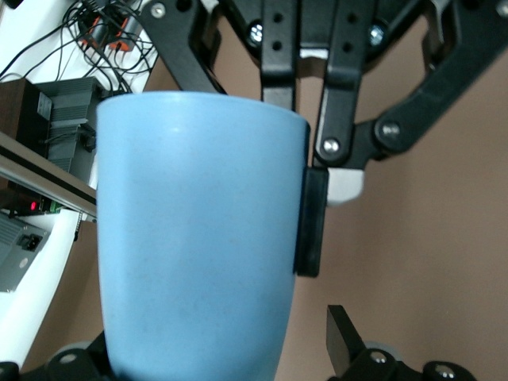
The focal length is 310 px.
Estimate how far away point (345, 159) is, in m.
0.110
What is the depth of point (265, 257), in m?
0.100
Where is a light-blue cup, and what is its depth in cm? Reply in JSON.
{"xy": [202, 170], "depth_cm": 8.8}
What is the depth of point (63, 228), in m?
0.589
